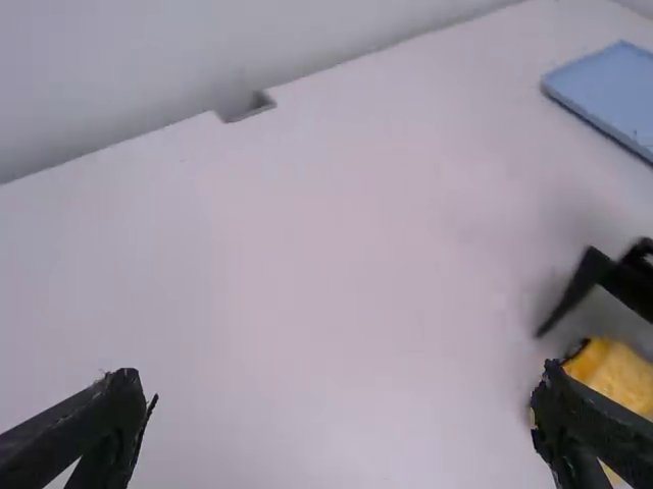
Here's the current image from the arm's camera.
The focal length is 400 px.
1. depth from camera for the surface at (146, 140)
approx. 15.3 inches
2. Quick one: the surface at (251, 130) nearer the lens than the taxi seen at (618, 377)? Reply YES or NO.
NO
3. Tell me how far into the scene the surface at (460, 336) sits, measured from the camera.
approx. 12.2 inches
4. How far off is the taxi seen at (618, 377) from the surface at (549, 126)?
approx. 13.5 inches
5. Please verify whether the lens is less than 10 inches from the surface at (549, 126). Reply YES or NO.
NO
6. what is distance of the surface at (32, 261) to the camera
approx. 11.7 inches
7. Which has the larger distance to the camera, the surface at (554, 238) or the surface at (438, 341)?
the surface at (554, 238)
